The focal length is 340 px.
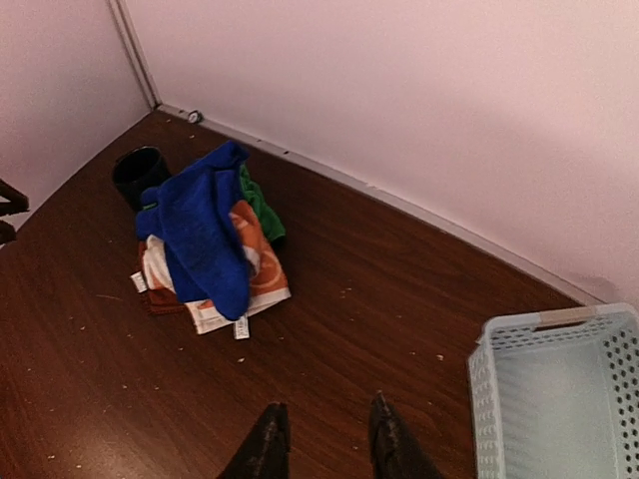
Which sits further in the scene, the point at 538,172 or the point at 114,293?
the point at 114,293

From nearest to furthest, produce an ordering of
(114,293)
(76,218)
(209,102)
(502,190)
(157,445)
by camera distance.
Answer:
1. (157,445)
2. (502,190)
3. (114,293)
4. (76,218)
5. (209,102)

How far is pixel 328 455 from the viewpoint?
11.64 inches

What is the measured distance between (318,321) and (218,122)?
493mm

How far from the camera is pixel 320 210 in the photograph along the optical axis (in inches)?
19.21

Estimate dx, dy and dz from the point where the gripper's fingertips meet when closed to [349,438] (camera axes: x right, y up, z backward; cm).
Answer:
(2.5, -15.2, -21.4)

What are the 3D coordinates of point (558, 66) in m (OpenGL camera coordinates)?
(0.222, 0.163, -0.239)

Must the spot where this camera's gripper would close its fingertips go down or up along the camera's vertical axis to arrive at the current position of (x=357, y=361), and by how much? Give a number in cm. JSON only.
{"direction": "down", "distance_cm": 8.2}

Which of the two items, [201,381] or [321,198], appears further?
[321,198]

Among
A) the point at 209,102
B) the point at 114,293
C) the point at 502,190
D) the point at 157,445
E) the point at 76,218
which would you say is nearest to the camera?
the point at 157,445

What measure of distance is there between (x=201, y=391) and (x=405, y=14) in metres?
0.472

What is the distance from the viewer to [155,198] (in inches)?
15.43

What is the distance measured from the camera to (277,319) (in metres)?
0.391

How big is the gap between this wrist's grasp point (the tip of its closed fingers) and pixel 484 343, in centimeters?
24.4

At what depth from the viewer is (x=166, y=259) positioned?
0.344m

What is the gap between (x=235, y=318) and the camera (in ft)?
1.192

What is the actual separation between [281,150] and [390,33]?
31.3cm

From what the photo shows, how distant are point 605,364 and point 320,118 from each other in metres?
0.527

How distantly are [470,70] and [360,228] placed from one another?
251mm

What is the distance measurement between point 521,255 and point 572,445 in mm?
268

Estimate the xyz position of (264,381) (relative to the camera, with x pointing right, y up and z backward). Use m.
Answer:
(-0.066, -0.159, -0.347)

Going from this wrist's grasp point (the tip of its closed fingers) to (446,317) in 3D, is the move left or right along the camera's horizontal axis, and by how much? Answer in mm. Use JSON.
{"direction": "right", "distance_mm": 144}

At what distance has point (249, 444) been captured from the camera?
0.071m

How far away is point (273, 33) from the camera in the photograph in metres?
0.419

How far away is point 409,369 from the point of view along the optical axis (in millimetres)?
346

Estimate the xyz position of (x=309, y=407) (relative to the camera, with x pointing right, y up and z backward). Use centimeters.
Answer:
(-1.6, -18.0, -32.8)
